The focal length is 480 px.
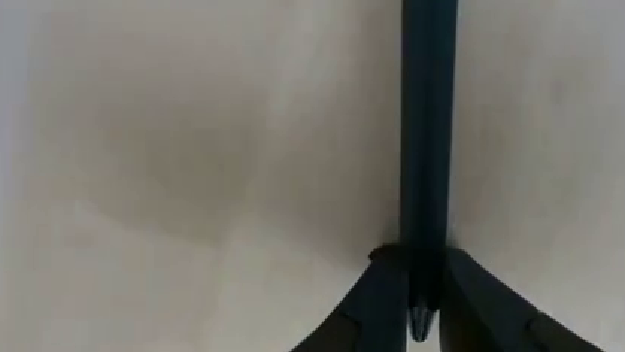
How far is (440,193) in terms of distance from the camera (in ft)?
0.28

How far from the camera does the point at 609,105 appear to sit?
73mm

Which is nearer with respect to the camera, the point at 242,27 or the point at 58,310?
the point at 242,27

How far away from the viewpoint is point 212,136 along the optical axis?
0.277ft

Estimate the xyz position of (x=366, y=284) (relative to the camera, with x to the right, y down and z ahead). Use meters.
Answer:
(0.009, 0.019, 0.082)

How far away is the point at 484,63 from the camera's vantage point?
0.244ft

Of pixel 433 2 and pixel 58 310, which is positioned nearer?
pixel 433 2

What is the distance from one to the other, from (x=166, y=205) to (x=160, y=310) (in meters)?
0.02

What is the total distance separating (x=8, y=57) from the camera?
8.5cm

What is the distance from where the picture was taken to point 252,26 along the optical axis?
7.8 centimetres

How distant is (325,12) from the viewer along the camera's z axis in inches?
3.00

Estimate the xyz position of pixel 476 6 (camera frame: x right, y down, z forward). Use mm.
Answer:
(25, -26, 72)

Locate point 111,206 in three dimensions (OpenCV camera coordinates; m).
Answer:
(-0.036, 0.006, 0.092)

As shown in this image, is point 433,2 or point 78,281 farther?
point 78,281

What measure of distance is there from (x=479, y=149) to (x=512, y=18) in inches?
0.83

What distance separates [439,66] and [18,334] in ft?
0.32

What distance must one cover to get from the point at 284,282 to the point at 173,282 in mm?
21

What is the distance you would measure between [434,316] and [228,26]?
63mm

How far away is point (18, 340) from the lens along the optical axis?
0.338 ft

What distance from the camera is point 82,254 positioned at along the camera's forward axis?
9.6cm

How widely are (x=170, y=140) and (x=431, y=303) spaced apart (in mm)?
55
